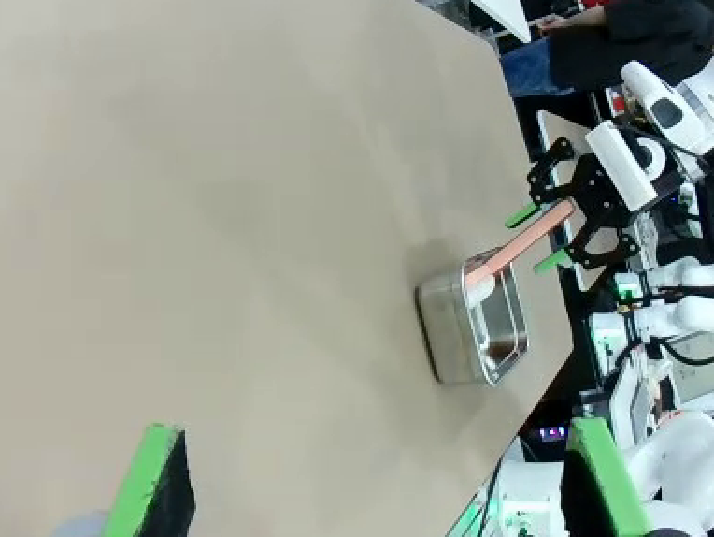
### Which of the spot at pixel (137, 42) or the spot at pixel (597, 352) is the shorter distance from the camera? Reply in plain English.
The spot at pixel (137, 42) is closer.

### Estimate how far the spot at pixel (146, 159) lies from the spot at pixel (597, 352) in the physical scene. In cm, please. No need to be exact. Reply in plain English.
I get 192 centimeters.

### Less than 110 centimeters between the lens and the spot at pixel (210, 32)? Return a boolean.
True

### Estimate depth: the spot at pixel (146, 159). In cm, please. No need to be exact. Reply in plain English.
About 38 centimeters from the camera.

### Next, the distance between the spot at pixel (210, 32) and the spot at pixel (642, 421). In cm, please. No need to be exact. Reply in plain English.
About 246 centimeters apart.

